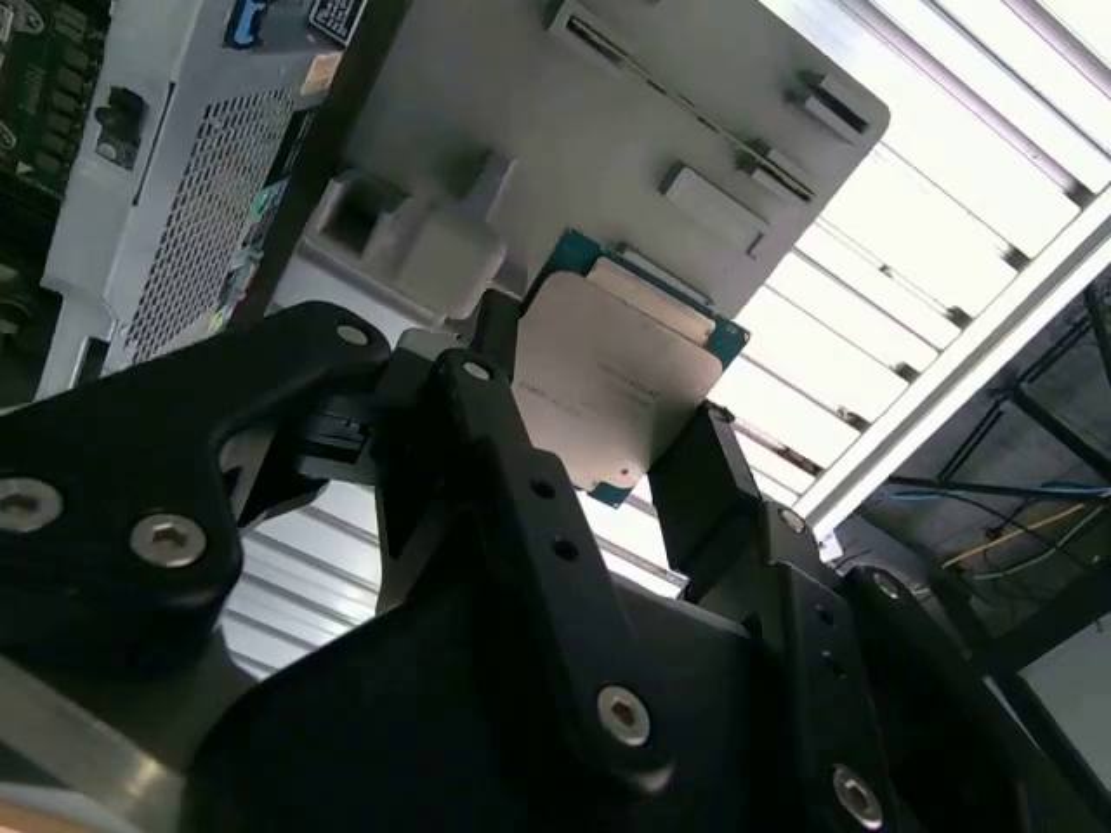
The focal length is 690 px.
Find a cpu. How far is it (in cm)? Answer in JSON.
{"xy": [617, 356], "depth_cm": 13.9}
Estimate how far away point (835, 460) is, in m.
0.426
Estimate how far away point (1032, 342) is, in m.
1.271
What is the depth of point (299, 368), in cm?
9.2
